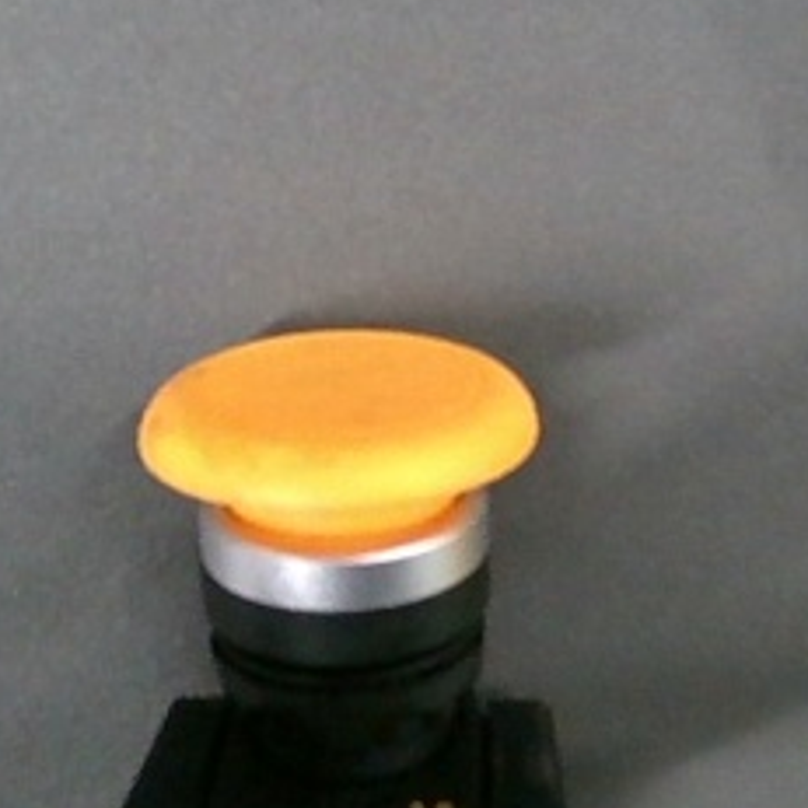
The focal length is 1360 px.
What is the true length of the orange-yellow button at (334, 438), not its size in pixels (centimetres)?
=> 3.8cm or so.
what is distance of the orange-yellow button at (334, 438) to the camera
Answer in centimetres.
=> Approximately 12.5cm.
